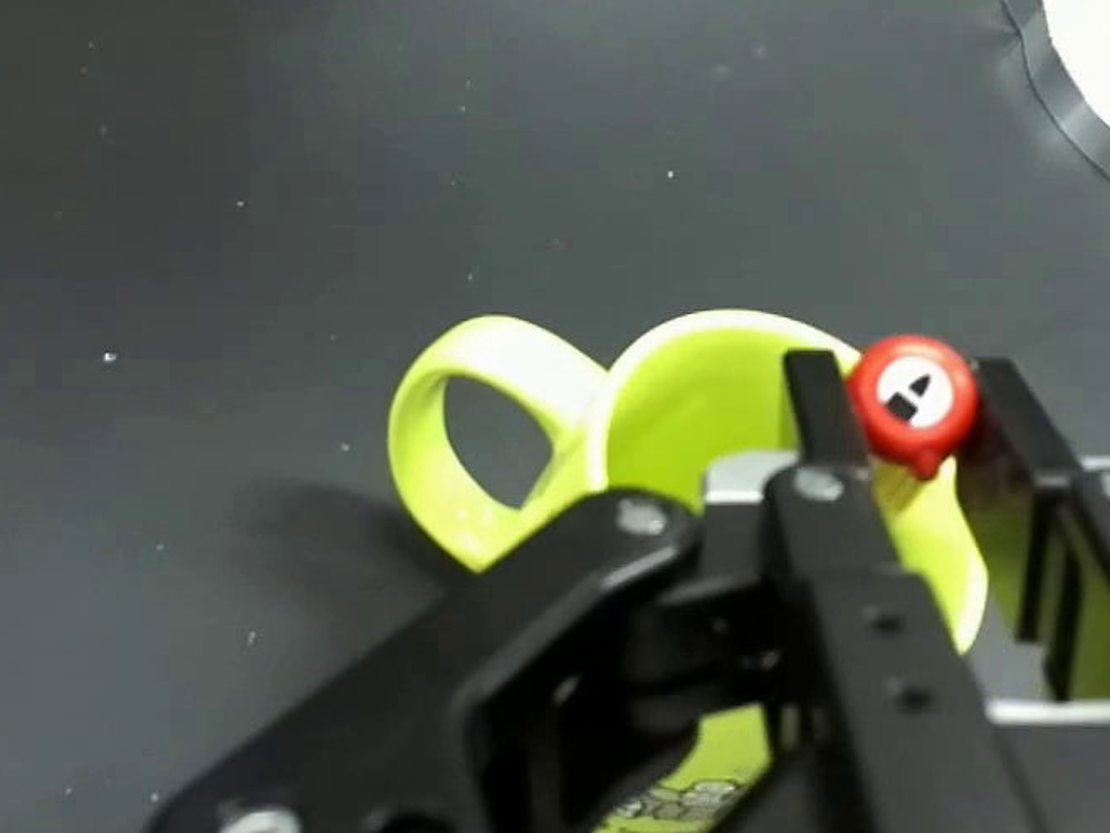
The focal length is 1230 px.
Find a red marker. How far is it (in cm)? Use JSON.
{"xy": [916, 390], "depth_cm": 15.6}
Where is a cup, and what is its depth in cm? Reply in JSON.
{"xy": [684, 407], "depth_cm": 26.9}
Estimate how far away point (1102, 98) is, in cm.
54.6
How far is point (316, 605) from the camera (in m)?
0.284
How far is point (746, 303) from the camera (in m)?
0.401
